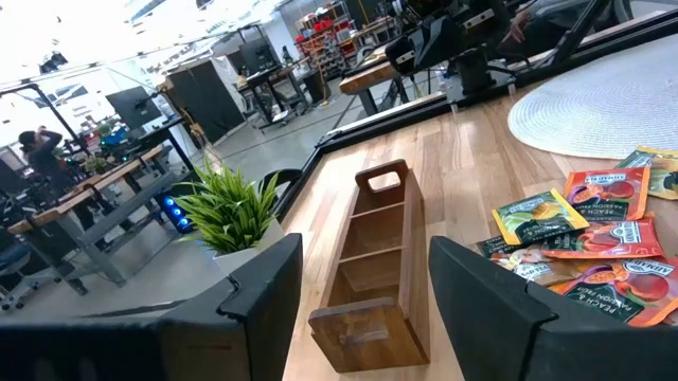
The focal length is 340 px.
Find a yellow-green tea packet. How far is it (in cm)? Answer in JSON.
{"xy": [646, 157], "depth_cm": 33.0}
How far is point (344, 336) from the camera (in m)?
0.260
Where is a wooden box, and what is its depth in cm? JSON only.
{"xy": [368, 322], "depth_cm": 25.0}
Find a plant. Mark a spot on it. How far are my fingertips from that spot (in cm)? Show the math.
Where the fingertips would meet: at (373, 253), depth ≈ 11.0 cm
Plant: at (229, 212), depth ≈ 38.7 cm
Forward = object depth − fingertip depth = 38.7 − 11.0 = 27.7 cm
Right of the fingertips ≈ -13.7 cm
Down from the fingertips ≈ 0.2 cm
Total distance = √(forward² + right² + down²) = √(27.7² + (-13.7)² + 0.2²) = 30.9 cm
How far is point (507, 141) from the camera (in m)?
0.483
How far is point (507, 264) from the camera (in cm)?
29.7
